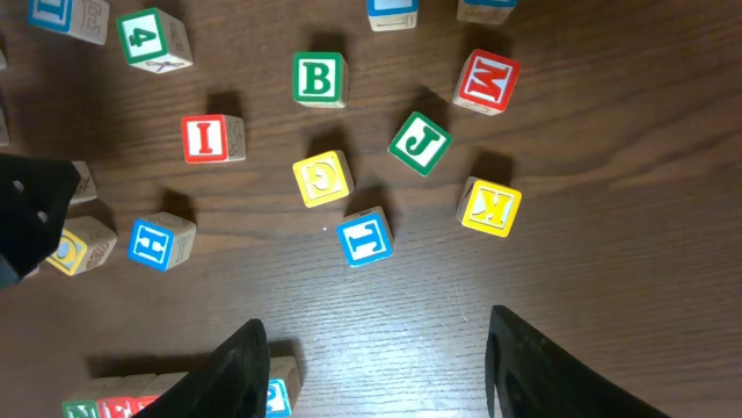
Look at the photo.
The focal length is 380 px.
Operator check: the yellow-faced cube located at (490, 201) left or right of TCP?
Right, that's it.
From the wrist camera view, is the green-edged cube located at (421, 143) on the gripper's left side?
no
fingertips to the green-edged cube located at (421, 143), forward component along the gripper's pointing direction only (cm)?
About 15.7 centimetres.
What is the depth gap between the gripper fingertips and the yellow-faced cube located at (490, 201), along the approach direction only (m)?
About 0.143 metres.
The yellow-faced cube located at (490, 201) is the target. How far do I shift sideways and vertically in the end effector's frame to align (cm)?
Move the gripper 7.6 centimetres right and 2.3 centimetres down.
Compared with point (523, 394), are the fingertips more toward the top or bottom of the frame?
The fingertips are closer to the top edge than point (523, 394).
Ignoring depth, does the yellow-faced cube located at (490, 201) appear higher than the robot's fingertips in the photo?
Yes.
